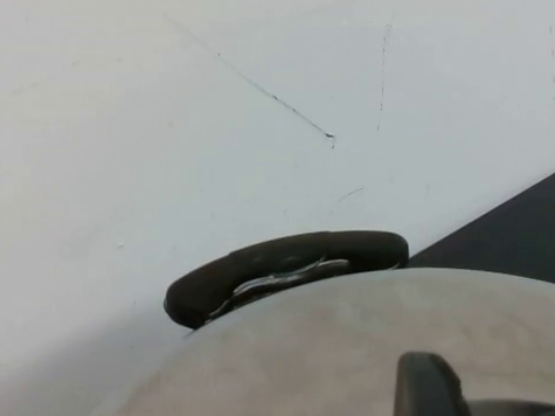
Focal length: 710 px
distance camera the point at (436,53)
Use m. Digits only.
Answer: 0.444
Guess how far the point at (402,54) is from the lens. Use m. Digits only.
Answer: 0.428
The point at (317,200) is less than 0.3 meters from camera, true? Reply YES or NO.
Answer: NO
